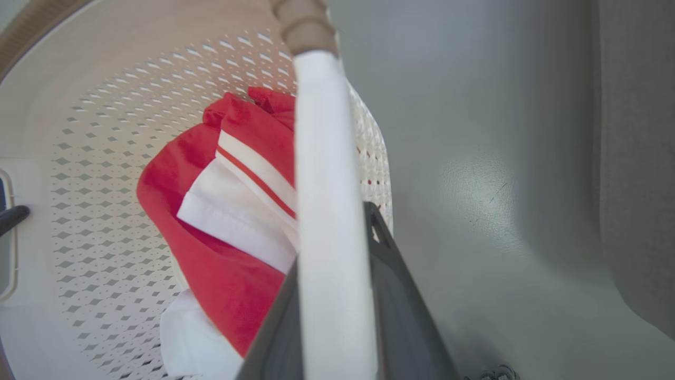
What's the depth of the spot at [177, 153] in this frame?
Maybe 7 in.

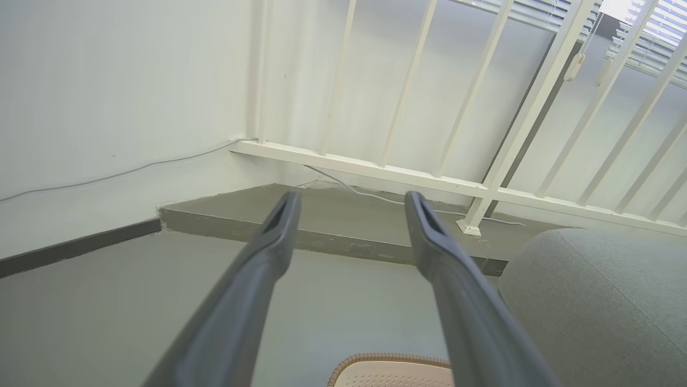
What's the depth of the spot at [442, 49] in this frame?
Maybe 35 in.

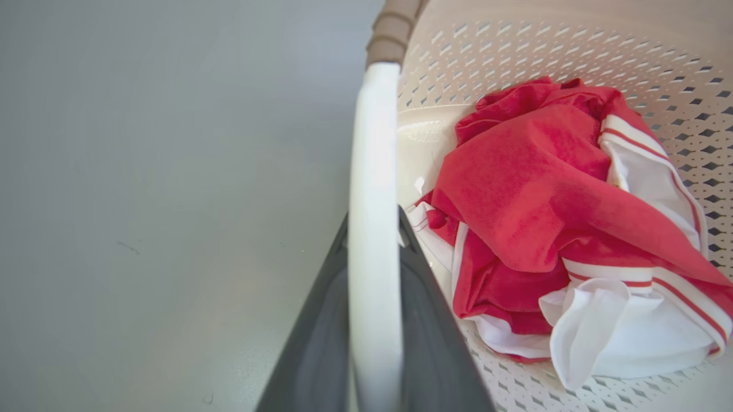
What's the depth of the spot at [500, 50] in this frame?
Maybe 6 in.

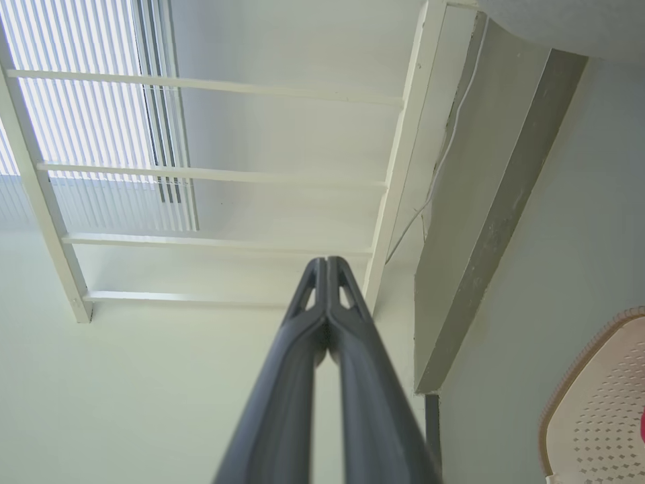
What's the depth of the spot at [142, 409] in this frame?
Maybe 35 in.

